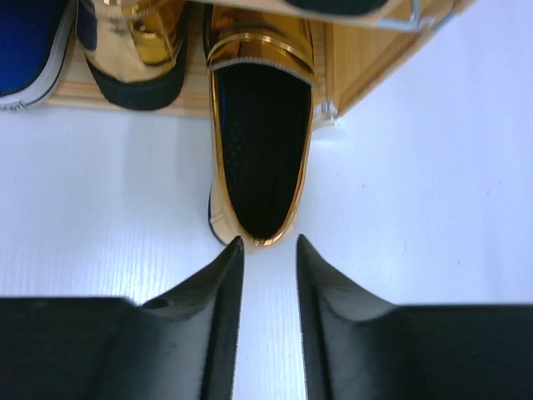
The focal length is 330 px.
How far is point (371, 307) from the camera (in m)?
0.07
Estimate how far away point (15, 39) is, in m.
0.22
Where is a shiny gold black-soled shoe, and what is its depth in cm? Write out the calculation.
Location: (258, 52)
Edges: (212, 127), (311, 124)
Size in pixels = √((311 - 212)² + (127 - 124)²) = 99 px
Real size ≈ 6.7 cm
Distance = focal length · real size / size in pixels = 330 · 6.7 / 99 = 22.3 cm
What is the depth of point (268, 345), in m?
0.28
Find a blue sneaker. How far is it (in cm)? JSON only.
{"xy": [36, 27], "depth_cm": 22.4}
